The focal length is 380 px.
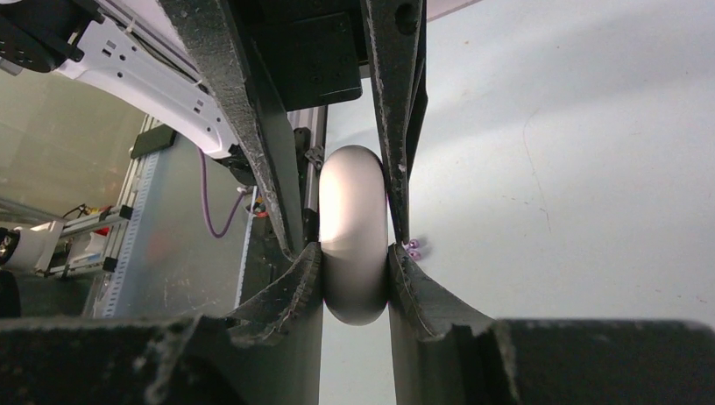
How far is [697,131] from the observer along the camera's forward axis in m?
0.380

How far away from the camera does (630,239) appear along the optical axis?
37.1 centimetres

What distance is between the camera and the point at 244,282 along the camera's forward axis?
1.963 feet

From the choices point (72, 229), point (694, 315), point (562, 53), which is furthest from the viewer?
point (72, 229)

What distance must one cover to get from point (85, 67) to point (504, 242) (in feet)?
1.581

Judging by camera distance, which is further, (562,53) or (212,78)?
(562,53)

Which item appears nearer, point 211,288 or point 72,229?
point 211,288

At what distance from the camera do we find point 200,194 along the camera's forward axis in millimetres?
763

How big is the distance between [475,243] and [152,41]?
69.6 centimetres

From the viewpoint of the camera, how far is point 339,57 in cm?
16.5

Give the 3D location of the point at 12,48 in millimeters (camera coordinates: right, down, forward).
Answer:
(-312, -139, 342)

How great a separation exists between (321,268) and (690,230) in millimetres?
398

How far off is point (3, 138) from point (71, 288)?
130.9 centimetres

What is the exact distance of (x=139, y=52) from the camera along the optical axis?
1.371ft

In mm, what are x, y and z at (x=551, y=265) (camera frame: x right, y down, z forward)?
(206, 67, 397)

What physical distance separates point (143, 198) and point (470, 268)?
760mm

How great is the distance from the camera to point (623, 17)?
0.468 metres

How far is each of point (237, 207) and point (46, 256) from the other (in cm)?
62.8

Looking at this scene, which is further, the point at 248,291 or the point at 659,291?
the point at 248,291

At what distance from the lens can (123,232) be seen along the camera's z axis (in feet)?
2.771

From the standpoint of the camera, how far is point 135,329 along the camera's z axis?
34 mm

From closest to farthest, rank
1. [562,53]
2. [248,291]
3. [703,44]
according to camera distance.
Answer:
[703,44]
[562,53]
[248,291]

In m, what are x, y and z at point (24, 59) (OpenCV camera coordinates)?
(-0.311, -0.134, 0.352)
